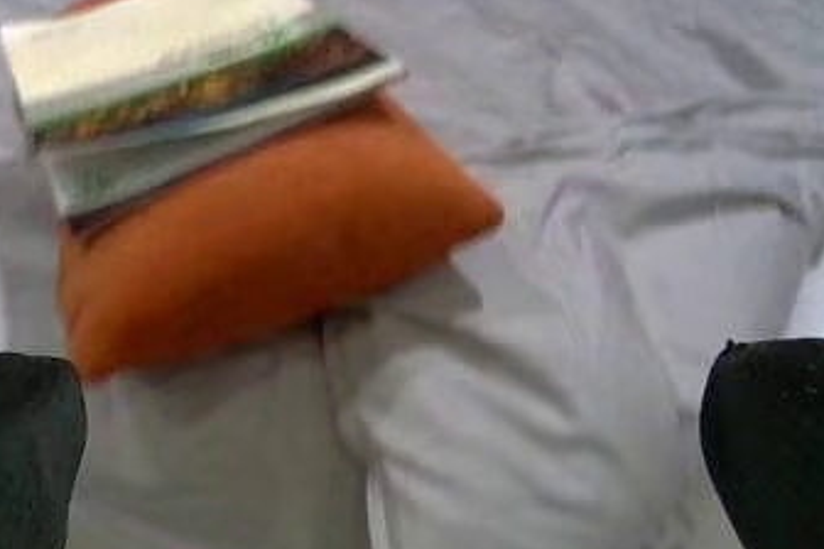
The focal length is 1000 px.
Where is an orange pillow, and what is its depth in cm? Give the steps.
Position in the image: (307, 224)
Endpoints: (67, 322), (452, 162)
Apparent size = √((452 − 67)² + (322 − 162)²) = 417 px
True size ≈ 21.4 cm
Depth = focal length × true size / apparent size = 1000 × 21.4 / 417 = 51.3 cm
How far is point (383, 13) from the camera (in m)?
0.993
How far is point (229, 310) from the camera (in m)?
0.512
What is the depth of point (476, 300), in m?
0.548
